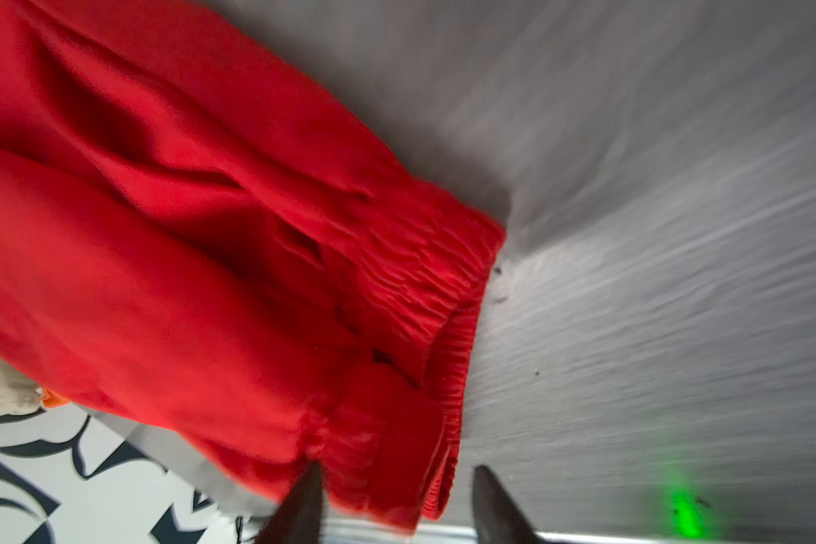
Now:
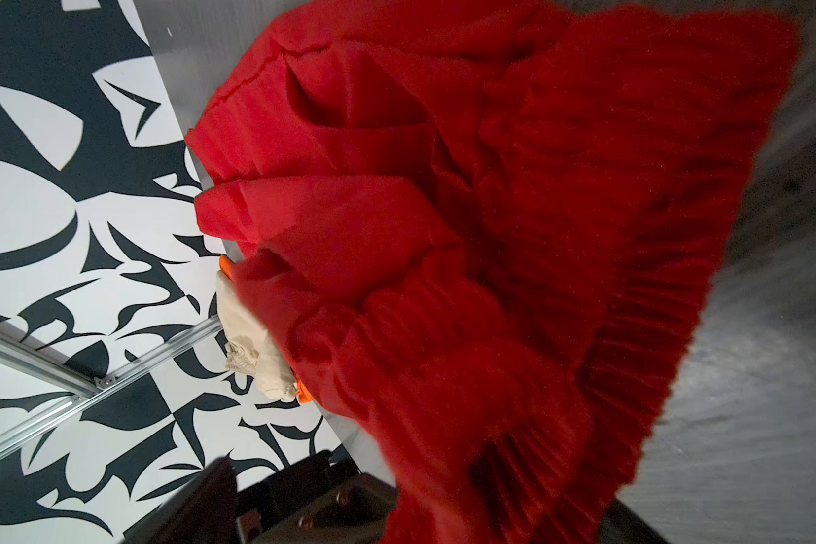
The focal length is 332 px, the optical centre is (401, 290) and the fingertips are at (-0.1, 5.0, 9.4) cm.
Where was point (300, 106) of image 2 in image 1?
[42, 80]
